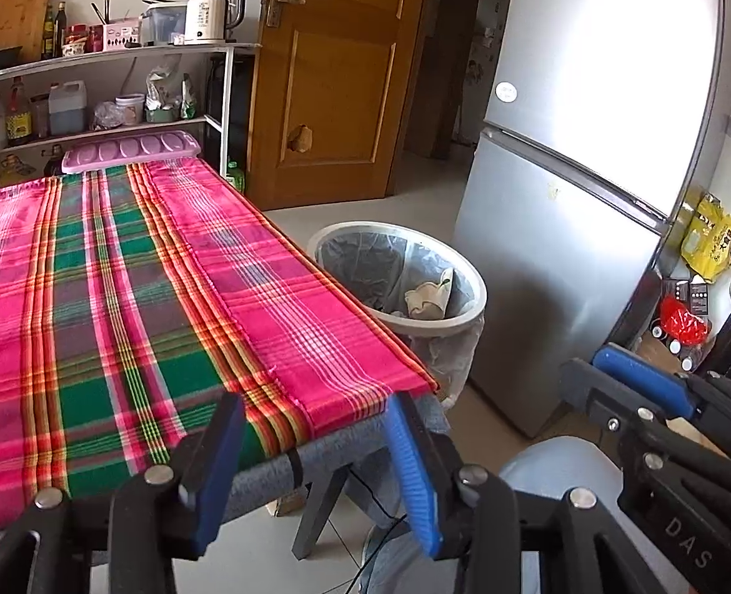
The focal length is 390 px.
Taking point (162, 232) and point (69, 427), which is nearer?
point (69, 427)

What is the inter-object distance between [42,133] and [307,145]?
3.773ft

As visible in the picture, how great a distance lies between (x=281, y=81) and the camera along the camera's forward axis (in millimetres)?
1316

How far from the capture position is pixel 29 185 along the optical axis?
16.24 inches

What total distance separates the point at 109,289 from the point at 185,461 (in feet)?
0.92

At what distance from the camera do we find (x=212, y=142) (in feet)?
4.83

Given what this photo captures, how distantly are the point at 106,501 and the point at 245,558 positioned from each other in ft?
2.10

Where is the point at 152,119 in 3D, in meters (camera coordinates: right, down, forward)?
(-0.841, -0.736, 1.268)

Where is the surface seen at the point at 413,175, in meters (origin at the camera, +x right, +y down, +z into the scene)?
(0.340, -0.827, 2.527)

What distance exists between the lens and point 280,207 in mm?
1661

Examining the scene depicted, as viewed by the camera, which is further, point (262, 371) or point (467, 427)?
point (467, 427)

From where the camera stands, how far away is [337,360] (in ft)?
0.92

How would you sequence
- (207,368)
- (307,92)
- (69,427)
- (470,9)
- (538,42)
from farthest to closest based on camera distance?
(470,9) → (307,92) → (538,42) → (207,368) → (69,427)

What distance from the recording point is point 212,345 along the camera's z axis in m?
0.26

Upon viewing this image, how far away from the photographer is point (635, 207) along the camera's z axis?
0.57m

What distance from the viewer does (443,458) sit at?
0.289 feet

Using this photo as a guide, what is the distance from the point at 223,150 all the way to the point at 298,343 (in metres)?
1.25

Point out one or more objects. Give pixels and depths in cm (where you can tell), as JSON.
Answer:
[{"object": "silver fridge", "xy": [600, 154], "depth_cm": 59.8}, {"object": "kitchen shelf", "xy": [94, 110], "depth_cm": 112.1}, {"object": "wooden door", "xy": [338, 79], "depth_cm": 145.4}, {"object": "white trash bin", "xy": [469, 304]}]
